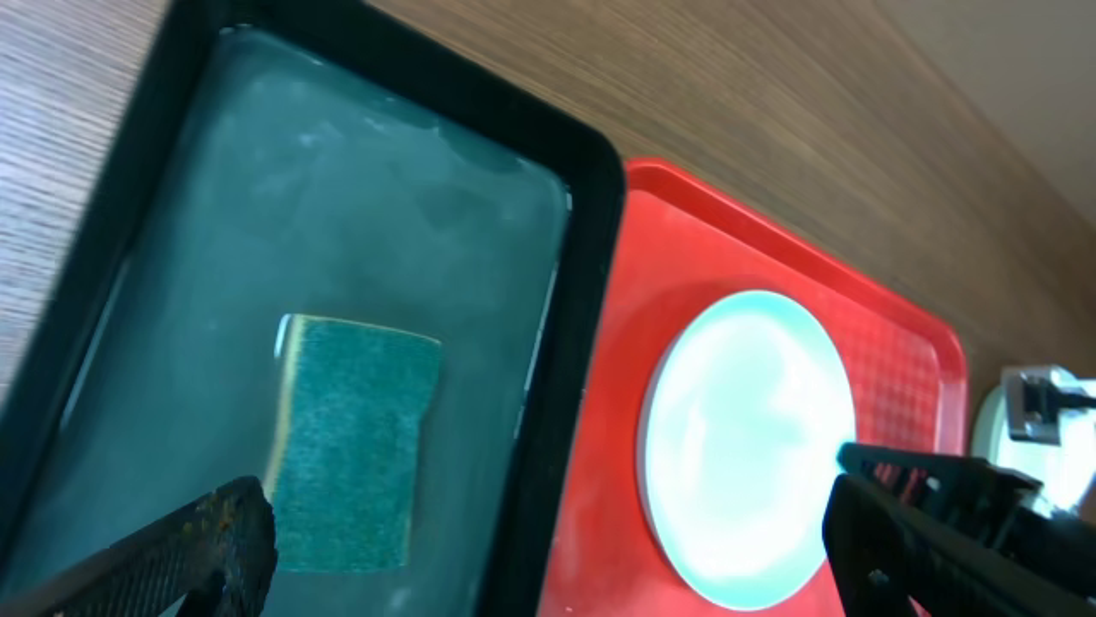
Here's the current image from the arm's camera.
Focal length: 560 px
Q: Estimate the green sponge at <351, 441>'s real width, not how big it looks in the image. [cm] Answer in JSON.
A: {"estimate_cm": 5.1}
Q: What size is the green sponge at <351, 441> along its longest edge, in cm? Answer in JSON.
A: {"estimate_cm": 8.9}
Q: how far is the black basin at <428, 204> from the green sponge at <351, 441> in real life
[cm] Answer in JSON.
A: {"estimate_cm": 11.0}
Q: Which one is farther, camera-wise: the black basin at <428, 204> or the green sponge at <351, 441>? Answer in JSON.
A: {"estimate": "black basin"}
